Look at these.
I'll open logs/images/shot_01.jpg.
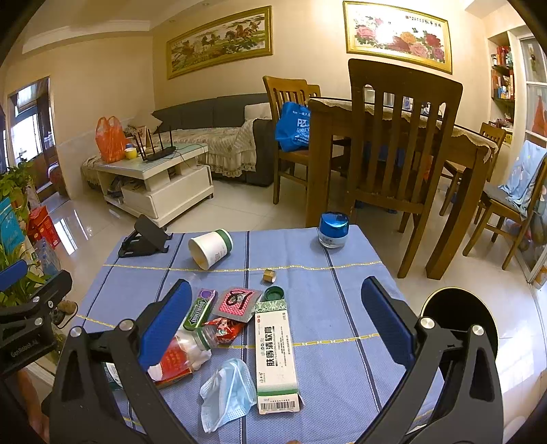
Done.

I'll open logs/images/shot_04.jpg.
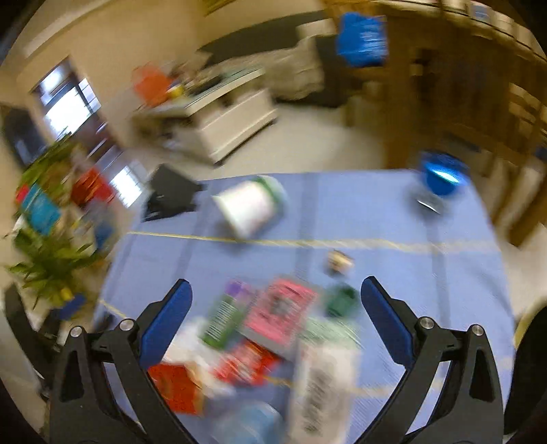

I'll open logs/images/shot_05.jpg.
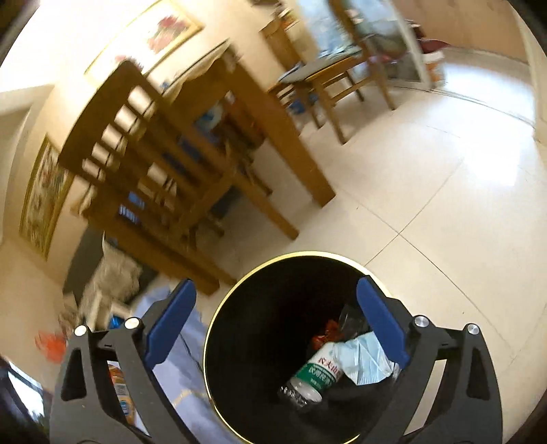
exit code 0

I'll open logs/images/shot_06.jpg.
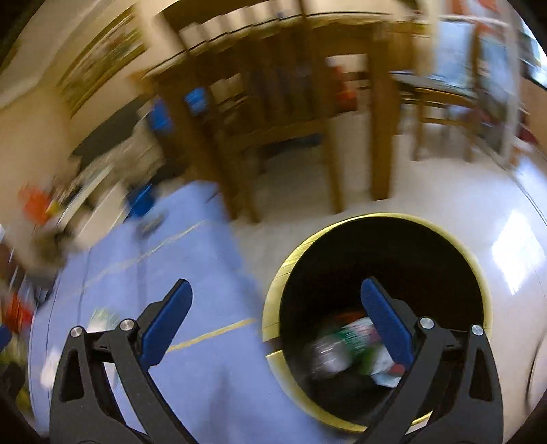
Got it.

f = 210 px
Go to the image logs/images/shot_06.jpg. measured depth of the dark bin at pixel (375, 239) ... 9.9 inches
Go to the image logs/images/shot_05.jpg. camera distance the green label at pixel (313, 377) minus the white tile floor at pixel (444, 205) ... -12.4 inches
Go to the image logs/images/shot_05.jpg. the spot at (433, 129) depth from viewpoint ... 29.2 inches
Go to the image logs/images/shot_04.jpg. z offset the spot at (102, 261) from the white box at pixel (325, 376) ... 34.5 inches
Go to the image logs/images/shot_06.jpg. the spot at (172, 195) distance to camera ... 14.1 inches
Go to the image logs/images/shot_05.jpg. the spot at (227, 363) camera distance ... 9.4 inches
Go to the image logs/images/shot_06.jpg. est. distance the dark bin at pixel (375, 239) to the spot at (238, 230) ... 29.4 inches
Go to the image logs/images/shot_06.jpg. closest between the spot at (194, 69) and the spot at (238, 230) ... The spot at (194, 69)
